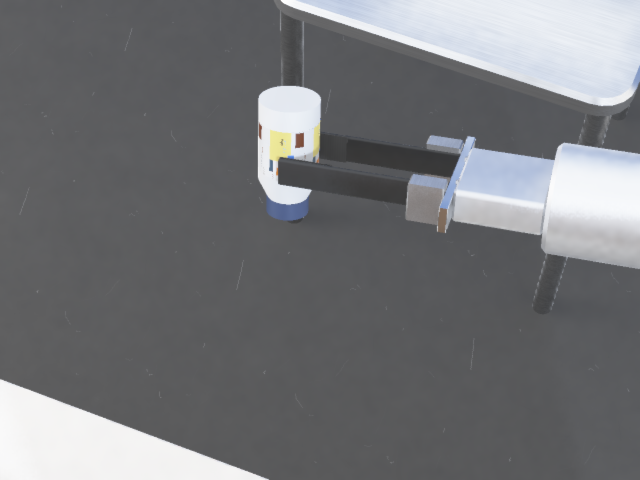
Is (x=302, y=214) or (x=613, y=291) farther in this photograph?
(x=613, y=291)

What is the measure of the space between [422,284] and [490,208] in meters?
0.98

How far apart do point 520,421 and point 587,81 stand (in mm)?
499

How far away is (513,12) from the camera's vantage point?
147.7 cm

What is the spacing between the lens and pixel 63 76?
6.632 feet

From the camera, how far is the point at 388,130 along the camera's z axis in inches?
77.43

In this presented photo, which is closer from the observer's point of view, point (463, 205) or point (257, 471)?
point (463, 205)

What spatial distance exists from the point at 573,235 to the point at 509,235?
1042mm

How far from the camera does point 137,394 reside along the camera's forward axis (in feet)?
5.61

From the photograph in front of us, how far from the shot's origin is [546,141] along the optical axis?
77.08 inches

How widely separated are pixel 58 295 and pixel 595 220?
44.25 inches

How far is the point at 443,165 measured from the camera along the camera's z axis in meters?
0.89

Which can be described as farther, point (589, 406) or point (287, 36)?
point (589, 406)

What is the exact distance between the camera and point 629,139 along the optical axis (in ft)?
6.43

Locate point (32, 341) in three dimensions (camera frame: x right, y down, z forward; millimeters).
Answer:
(-394, 139, 1755)

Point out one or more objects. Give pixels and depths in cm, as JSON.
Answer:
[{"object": "bottle", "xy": [287, 139], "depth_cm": 86.5}]

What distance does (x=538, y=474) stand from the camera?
165.3cm

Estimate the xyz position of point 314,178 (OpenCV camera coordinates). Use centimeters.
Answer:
(-0.4, -4.2, 86.9)
